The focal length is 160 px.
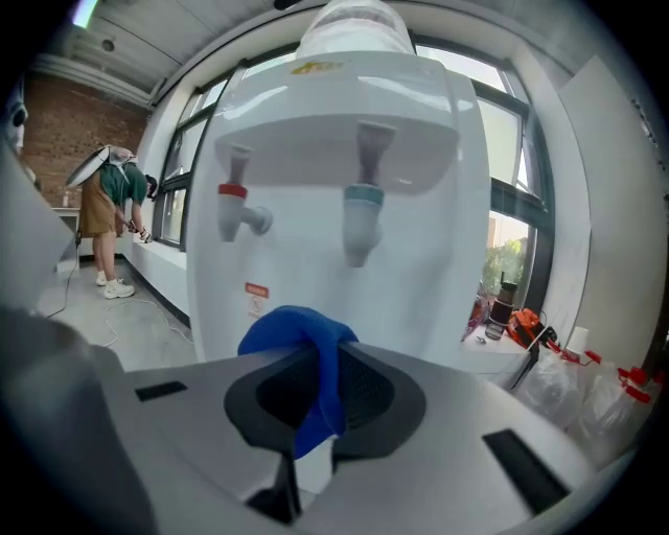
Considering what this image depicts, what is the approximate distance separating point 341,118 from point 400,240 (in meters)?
0.109

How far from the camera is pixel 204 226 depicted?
0.151 metres

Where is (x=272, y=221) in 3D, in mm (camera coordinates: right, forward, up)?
(-64, 157, 47)

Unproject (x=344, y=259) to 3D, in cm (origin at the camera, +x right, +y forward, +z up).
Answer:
(1.0, 14.3, 0.6)

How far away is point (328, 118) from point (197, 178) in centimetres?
15.8

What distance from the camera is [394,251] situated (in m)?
0.132

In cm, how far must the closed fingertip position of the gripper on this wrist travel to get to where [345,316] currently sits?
4.5

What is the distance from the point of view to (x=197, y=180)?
0.134m

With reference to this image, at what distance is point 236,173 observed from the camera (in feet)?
0.351

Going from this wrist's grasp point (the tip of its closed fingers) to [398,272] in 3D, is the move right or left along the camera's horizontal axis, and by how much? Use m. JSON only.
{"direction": "right", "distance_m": 0.064}

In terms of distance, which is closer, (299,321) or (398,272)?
(299,321)

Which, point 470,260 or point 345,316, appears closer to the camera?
point 470,260

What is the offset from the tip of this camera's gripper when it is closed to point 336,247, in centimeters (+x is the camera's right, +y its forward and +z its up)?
(0.9, 3.8, 7.0)

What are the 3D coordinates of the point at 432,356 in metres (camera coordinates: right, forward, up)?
(0.081, 0.107, -0.075)

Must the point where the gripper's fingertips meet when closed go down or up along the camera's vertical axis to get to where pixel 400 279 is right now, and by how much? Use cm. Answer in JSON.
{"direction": "up", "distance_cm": 4.1}

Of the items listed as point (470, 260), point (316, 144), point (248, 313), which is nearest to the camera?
point (470, 260)

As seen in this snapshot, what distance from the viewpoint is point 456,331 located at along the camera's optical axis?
0.099 meters

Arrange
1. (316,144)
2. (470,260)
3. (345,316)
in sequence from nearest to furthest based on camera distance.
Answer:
(470,260), (316,144), (345,316)

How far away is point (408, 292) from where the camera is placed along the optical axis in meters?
0.132

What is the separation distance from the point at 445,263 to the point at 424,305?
4.0cm

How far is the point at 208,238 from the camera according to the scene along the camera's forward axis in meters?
0.157

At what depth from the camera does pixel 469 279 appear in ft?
0.305

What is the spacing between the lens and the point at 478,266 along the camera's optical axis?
0.295ft

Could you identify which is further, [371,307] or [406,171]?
[371,307]

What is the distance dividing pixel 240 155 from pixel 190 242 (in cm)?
12.0

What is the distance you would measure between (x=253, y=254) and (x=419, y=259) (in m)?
0.168

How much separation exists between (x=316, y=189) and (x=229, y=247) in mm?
125
